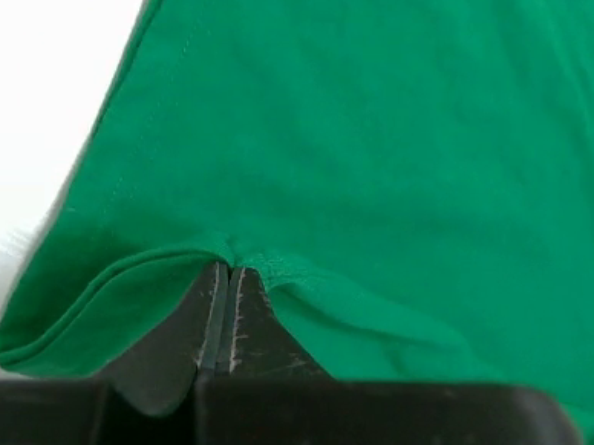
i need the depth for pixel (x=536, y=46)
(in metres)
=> 0.295 metres.
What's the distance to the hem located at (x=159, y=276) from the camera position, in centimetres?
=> 19.1 centimetres.
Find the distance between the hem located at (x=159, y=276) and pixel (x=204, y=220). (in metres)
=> 0.028 metres.
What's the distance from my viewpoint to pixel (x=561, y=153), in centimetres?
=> 32.4 centimetres.
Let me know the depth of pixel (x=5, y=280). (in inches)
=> 6.8 inches.
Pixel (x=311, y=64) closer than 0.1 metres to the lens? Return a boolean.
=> False
